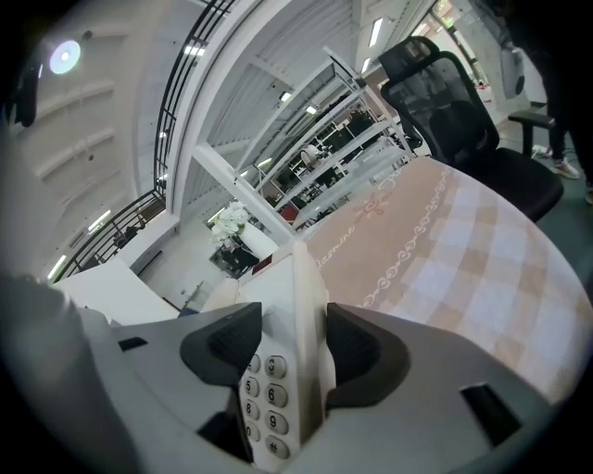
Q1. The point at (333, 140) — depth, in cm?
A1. 180.6 cm or so.

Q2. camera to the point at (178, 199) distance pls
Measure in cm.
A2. Close to 266.0 cm.

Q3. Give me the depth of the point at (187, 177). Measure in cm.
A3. It's about 217.6 cm away.

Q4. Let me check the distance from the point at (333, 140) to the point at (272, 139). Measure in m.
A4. About 0.946 m apart.

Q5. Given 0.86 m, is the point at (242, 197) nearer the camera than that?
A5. No.

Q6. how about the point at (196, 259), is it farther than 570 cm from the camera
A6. No.

